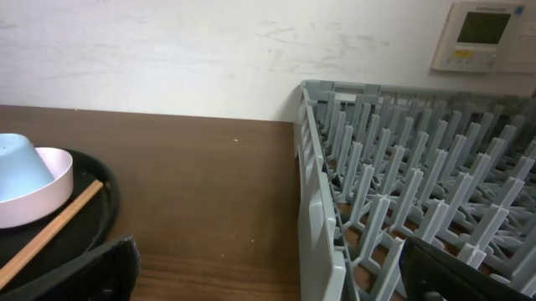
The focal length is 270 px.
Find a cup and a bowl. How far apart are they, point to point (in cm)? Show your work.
Cup: pixel (25, 172), depth ≈ 30.0 cm
Bowl: pixel (28, 207), depth ≈ 29.7 cm
Gap in the image plane ≈ 3.9 cm
Depth gap = 30.0 − 29.7 = 0.3 cm
Straight-line distance = √(gap in the image plane² + depth gap²) = √(3.9² + 0.3²) = 3.9 cm
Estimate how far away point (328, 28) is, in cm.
53.2
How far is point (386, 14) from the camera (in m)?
0.517
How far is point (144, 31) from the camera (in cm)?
53.9
